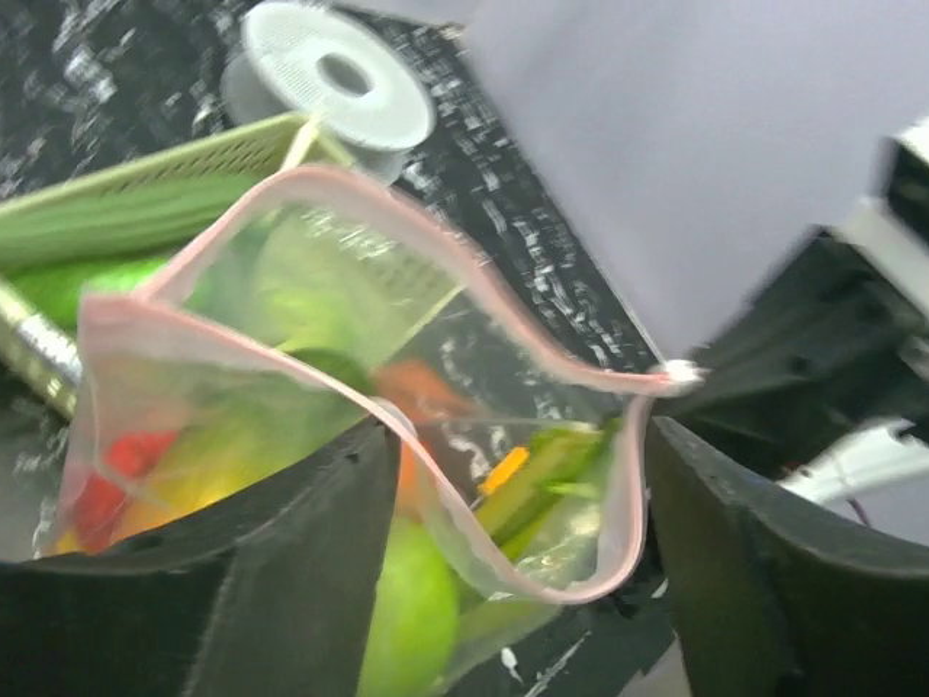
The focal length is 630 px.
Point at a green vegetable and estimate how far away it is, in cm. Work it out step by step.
Pixel: (150, 217)
Opposite edges: (88, 198), (98, 256)
Apparent span = √((98 - 88)² + (256 - 198)²) = 59 px
Physical span ≈ 3.5 cm
Depth = focal length × physical span / apparent span = 630 × 3.5 / 59 = 37.4 cm
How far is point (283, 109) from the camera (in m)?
0.57
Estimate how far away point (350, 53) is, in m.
0.66
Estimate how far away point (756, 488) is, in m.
0.10
